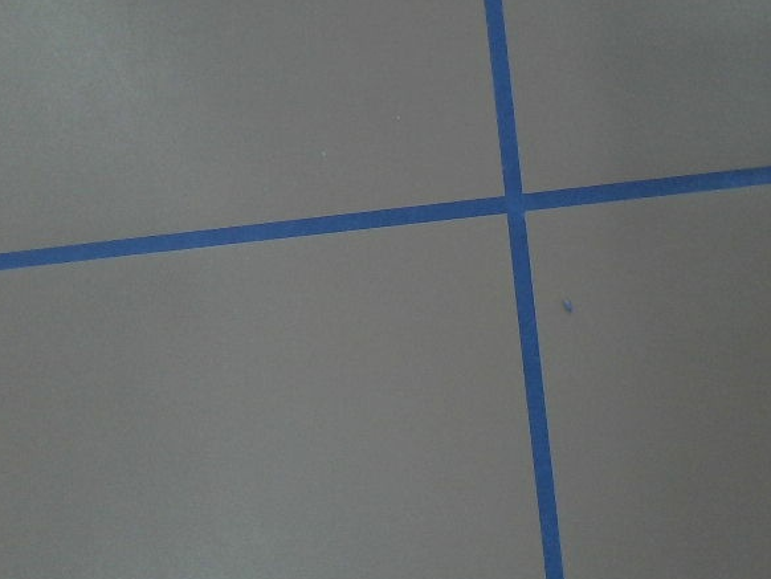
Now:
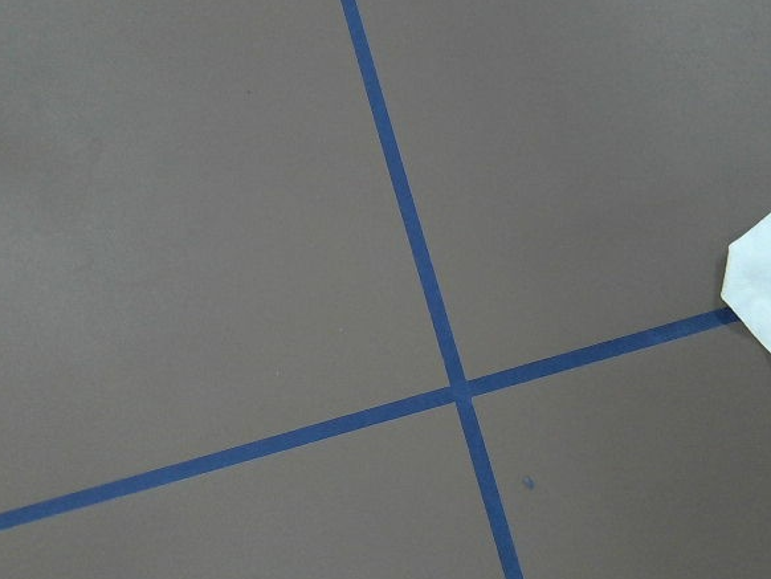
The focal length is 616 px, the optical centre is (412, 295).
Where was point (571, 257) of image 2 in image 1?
[663, 79]
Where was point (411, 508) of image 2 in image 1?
[442, 312]
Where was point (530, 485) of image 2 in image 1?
[569, 310]
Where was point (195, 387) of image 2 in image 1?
[235, 154]
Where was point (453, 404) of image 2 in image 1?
[504, 216]
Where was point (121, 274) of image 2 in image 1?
[168, 19]
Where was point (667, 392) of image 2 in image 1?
[731, 240]
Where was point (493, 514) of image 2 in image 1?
[525, 332]
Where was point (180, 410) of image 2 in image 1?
[217, 175]
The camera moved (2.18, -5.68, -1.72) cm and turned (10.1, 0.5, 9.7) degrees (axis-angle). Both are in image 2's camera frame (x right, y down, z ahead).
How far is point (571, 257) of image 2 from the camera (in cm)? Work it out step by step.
Match in image 1: (663, 79)
Lens distortion: small
With the camera's turn undone = (663, 79) rotated by (-10.1, -0.5, -9.7) degrees = (616, 159)
Disparity in y = 159 - 257 = -98 px
Pixels from centre = 159 - 295 = -136 px
Depth = (focal length * move down - pixels from centre * move ahead) / disparity = (616 * (-5.68) - (-136) * (-1.72)) / (-98) = (-3498.88 - 233.92) / (-98) = -3732.8 / (-98) = 38.1 cm
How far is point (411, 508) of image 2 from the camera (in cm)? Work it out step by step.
Match in image 1: (442, 312)
Lens distortion: small
With the camera's turn undone = (442, 312) rotated by (-10.1, -0.5, -9.7) degrees = (449, 417)
Disparity in y = 417 - 508 = -91 px
Pixels from centre = 417 - 295 = 122 px
Depth = (focal length * move down - pixels from centre * move ahead) / disparity = (616 * (-5.68) - 122 * (-1.72)) / (-91) = (-3498.88 - (-209.84)) / (-91) = -3289.04 / (-91) = 36.1 cm
